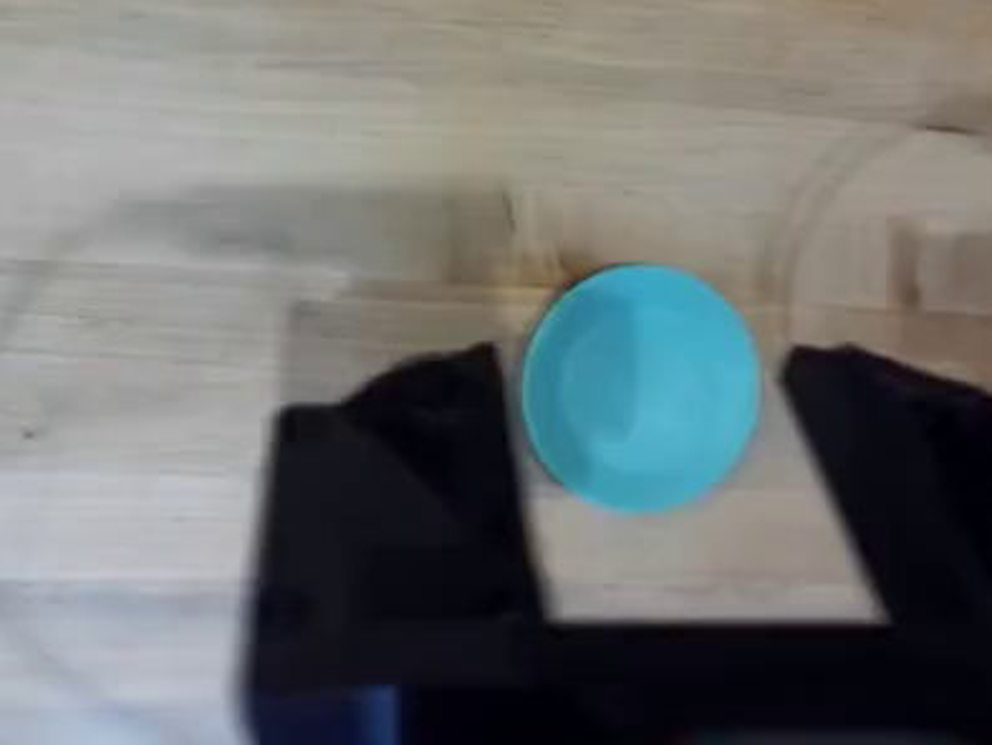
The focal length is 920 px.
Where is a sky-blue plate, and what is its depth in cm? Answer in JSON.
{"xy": [639, 375], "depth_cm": 43.2}
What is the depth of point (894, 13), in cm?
45.2
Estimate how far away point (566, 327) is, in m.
0.425
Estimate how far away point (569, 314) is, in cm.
42.4
